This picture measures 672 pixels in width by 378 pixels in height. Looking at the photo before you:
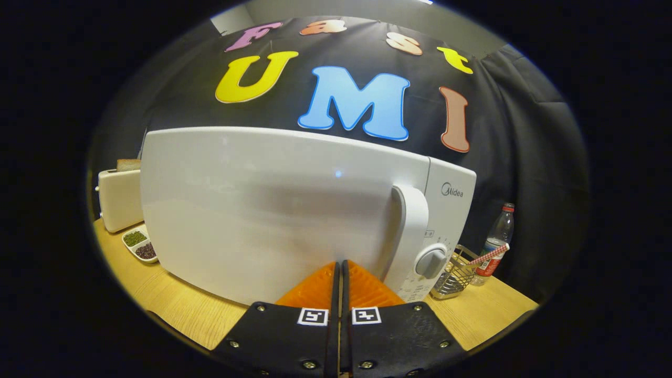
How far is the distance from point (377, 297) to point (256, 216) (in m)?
0.101

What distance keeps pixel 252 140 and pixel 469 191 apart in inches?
7.36

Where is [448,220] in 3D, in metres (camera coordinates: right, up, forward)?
(0.097, -0.025, 0.132)

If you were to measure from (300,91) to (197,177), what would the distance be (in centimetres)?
48.4

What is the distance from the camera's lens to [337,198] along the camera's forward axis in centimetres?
11.7

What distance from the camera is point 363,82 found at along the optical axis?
1.433 feet

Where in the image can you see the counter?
[174,310]

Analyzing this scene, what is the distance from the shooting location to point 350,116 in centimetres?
44.9

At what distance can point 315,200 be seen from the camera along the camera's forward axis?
11.5 cm

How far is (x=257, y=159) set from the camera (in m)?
0.104

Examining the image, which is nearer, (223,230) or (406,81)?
(223,230)

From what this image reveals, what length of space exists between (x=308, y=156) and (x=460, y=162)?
1.924ft

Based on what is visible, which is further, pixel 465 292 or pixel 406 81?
pixel 406 81

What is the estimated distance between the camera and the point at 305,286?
94 millimetres

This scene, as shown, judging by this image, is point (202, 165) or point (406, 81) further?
point (406, 81)

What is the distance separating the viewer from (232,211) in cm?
10.9

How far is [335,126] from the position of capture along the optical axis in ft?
1.481

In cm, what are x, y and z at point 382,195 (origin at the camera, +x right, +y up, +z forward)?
(3.0, 0.0, 12.0)

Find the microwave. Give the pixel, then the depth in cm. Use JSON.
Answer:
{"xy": [273, 210], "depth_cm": 11.3}
